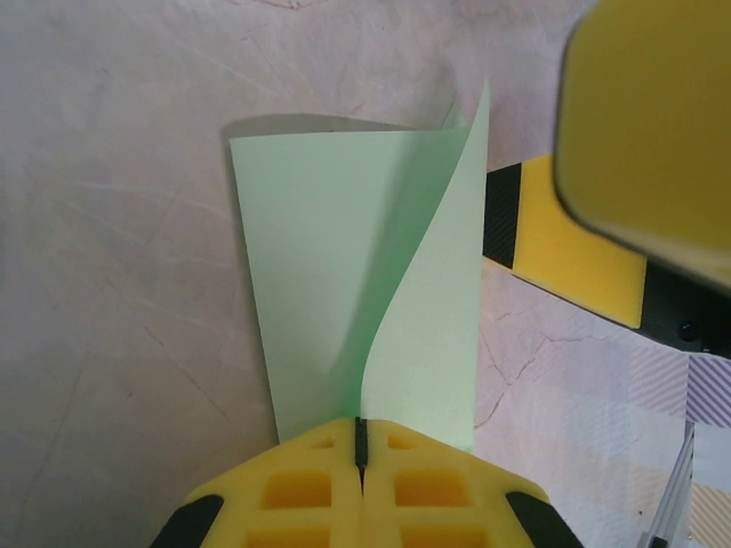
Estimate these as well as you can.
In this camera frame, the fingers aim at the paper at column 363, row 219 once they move up.
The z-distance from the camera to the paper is 9.5 cm.
